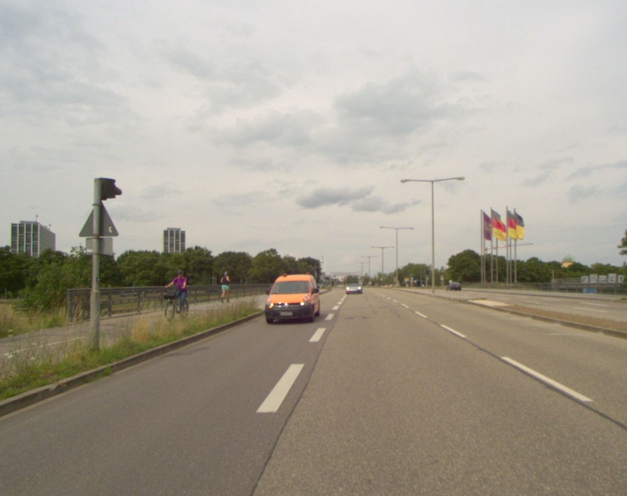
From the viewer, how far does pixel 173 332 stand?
12.0 meters

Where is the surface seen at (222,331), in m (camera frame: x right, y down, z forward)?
(-2.91, 2.75, 14.38)

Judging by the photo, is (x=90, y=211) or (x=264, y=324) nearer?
(x=90, y=211)

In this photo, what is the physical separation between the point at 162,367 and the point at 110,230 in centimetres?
290

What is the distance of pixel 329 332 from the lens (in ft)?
44.4

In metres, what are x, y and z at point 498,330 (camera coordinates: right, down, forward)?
(5.53, 2.47, 12.69)

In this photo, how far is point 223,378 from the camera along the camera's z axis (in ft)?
25.2

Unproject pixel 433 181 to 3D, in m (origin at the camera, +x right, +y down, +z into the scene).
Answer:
(10.85, -5.80, 39.68)

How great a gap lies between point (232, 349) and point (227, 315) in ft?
17.0

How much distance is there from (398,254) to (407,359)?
66.4 metres

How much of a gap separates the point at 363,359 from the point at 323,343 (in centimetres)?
275

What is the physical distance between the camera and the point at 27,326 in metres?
13.0

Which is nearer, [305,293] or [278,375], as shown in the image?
[278,375]

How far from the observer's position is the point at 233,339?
42.3 feet

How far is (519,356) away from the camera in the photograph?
28.0 ft

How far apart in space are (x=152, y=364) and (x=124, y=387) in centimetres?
194

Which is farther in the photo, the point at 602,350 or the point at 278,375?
the point at 602,350

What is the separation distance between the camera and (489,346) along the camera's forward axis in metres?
9.91

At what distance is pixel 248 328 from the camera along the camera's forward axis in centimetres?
1575

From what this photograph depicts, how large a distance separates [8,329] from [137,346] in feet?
13.5

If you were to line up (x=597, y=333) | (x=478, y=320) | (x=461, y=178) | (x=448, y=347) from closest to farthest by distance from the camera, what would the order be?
(x=448, y=347), (x=597, y=333), (x=478, y=320), (x=461, y=178)

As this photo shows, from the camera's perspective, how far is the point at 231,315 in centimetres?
1650

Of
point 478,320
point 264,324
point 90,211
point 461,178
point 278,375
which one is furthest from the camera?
point 461,178
